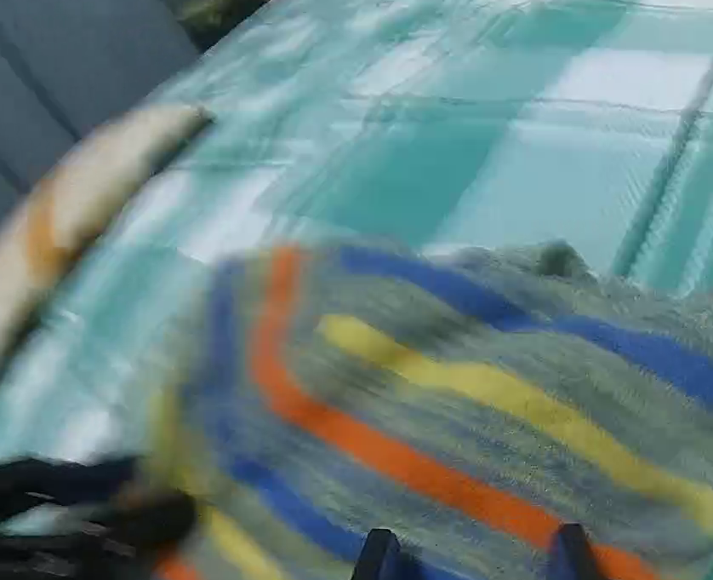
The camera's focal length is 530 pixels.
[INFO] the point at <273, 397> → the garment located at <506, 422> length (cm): 8
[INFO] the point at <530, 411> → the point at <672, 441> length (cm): 3
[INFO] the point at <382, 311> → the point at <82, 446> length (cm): 19
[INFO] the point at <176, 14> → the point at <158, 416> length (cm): 196
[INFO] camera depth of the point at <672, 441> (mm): 98
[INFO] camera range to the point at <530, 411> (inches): 5
